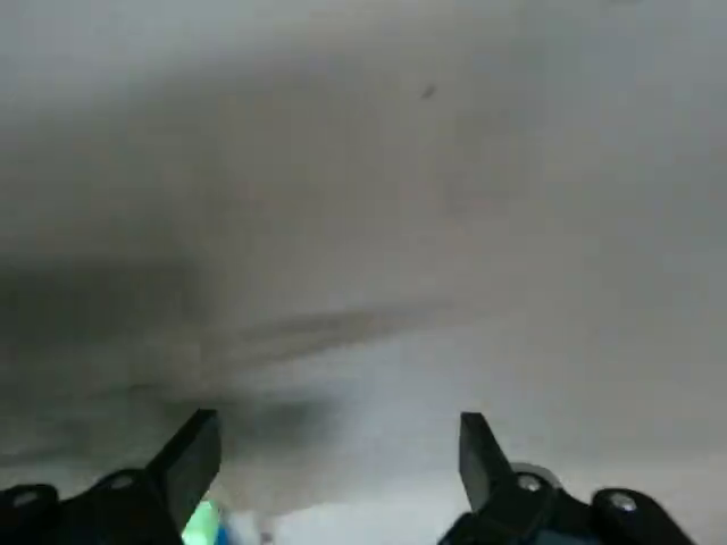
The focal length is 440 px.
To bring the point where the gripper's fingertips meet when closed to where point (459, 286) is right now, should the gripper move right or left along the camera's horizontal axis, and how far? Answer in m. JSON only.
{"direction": "right", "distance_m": 0.049}

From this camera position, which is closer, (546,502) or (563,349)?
(546,502)

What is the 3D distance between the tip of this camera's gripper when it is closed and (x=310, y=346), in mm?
53

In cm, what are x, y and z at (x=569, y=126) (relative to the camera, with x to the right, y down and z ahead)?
(7.6, -5.7, 16.4)

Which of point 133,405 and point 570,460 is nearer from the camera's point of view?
point 133,405

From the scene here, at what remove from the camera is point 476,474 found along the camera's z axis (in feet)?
0.38

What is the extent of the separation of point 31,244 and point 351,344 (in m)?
0.14

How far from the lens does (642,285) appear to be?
19.4 cm

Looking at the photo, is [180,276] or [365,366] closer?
[180,276]

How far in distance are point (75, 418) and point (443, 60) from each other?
0.23m

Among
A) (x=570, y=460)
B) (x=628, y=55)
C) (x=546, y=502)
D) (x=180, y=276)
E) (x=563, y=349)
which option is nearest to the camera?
(x=546, y=502)

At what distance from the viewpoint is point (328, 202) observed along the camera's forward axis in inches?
6.85

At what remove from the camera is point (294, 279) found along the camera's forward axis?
18.8 cm

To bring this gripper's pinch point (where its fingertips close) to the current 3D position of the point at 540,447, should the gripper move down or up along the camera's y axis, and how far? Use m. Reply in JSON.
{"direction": "down", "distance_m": 0.040}

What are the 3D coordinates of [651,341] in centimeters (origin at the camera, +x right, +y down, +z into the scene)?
(13.5, 2.9, 20.6)

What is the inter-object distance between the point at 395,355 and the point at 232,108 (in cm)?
12.5

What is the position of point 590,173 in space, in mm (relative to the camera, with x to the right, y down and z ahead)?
(88, -41, 172)

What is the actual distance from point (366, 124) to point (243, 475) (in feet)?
0.62

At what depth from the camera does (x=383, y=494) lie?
0.24 metres

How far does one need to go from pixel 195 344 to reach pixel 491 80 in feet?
0.54

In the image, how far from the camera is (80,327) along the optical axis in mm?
195

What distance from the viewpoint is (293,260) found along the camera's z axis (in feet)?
0.60

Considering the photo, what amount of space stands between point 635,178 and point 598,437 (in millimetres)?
138

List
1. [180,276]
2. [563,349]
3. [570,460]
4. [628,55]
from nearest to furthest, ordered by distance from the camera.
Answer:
[628,55], [180,276], [563,349], [570,460]

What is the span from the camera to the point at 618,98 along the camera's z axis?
16.0cm

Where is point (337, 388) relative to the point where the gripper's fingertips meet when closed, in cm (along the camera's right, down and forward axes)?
(-0.5, 0.2, 5.7)

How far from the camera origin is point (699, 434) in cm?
23.2
